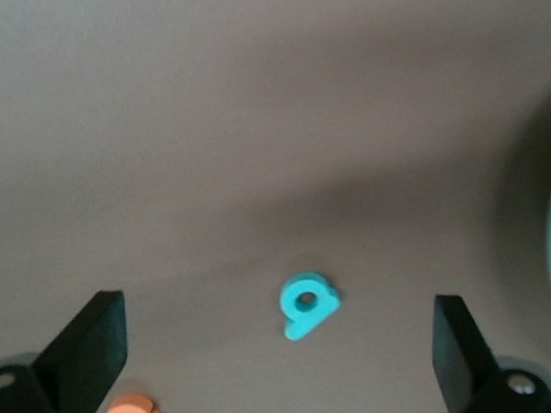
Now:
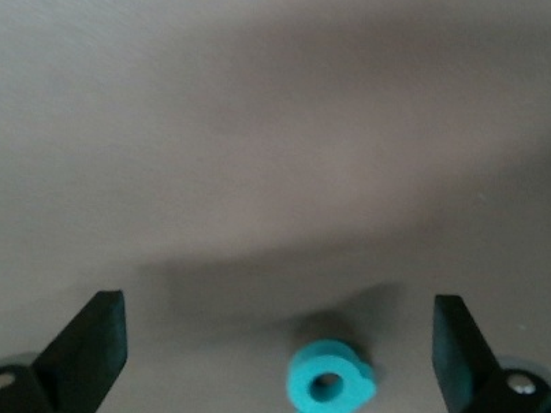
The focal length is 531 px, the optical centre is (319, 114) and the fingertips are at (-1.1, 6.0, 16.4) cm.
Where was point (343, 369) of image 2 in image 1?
[318, 290]
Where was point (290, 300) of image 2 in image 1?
[284, 243]
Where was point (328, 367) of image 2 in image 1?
[308, 288]
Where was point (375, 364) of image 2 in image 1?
[340, 288]
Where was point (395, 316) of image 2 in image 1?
[354, 256]
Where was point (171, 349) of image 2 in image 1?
[202, 275]
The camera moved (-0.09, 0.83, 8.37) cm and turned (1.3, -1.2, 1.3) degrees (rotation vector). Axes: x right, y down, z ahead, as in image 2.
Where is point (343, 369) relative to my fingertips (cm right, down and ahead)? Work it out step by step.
In image 1: (318, 290)
Lens distortion: small
With the camera's turn undone = (318, 290) rotated by (-1.3, 1.2, -1.3) degrees = (333, 303)
Parallax in y = 303 − 369 = -66 px
Pixels from centre = 303 − 114 = 189 px
Depth = (focal length × move down − pixels from centre × move ahead) / parallax = (531 × 0.83 − 189 × 8.37) / (-66) = (440.73 − 1581.93) / (-66) = -1141.2 / (-66) = 17.3 cm
Right of the camera = (x − centre x) × depth / focal length = (343 − 319) × 17.3 / 531 = 0.8 cm
Down from the camera = (y − centre y) × depth / focal length = (369 − 114) × 17.3 / 531 = 8.3 cm
Offset = (right, down, depth) − fingertips = (0.8, 8.3, 17.3) − (-1.1, 6.0, 16.4) = (1.9, 2.3, 0.9) cm
Between the fingers? no
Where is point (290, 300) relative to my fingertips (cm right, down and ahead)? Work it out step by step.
In image 1: (284, 243)
Lens distortion: small
With the camera's turn undone = (284, 243) rotated by (-1.3, 1.2, -1.3) degrees = (298, 256)
Parallax in y = 256 − 300 = -44 px
Pixels from centre = 256 − 114 = 142 px
Depth = (focal length × move down − pixels from centre × move ahead) / parallax = (531 × 0.83 − 142 × 8.37) / (-44) = (440.73 − 1188.54) / (-44) = -747.81 / (-44) = 17.0 cm
Right of the camera = (x − centre x) × depth / focal length = (290 − 319) × 17.0 / 531 = -0.9 cm
Down from the camera = (y − centre y) × depth / focal length = (300 − 114) × 17.0 / 531 = 6.0 cm
Offset = (right, down, depth) − fingertips = (-0.9, 6.0, 17.0) − (-1.1, 6.0, 16.4) = (0.2, 0.0, 0.6) cm
Between the fingers? maybe
